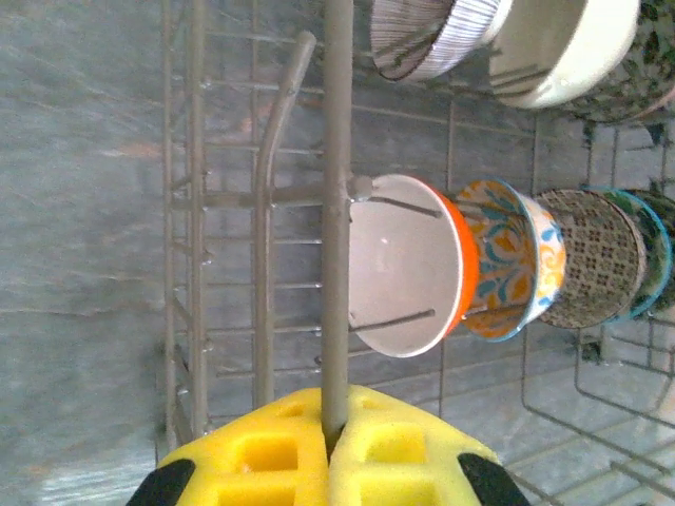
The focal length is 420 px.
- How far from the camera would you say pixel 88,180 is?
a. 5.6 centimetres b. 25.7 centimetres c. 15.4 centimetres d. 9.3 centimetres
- b. 25.7 centimetres
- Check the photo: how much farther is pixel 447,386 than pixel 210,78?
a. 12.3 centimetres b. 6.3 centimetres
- a. 12.3 centimetres
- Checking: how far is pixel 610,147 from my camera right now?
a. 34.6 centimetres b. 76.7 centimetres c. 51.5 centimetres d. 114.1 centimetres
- c. 51.5 centimetres
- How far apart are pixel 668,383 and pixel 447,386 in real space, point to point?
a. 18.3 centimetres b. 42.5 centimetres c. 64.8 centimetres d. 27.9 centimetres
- b. 42.5 centimetres
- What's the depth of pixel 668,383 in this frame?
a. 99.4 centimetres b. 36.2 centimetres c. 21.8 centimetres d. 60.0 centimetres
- d. 60.0 centimetres
